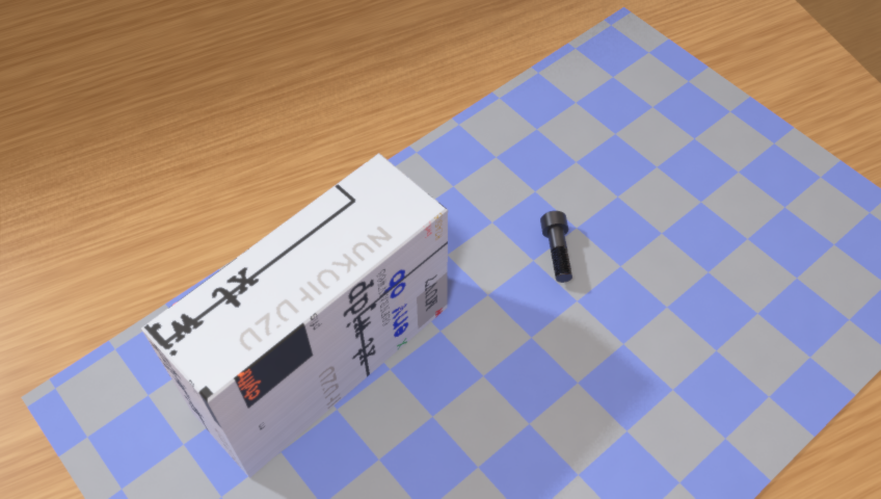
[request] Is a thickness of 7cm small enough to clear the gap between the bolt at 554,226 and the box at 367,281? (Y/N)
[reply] N
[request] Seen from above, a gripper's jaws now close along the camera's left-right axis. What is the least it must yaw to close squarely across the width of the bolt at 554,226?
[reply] 4 degrees
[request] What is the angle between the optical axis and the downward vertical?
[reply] 33 degrees
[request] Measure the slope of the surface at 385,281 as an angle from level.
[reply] 90 degrees
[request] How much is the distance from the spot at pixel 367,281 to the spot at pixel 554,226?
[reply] 12cm
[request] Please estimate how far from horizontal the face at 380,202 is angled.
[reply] 0 degrees
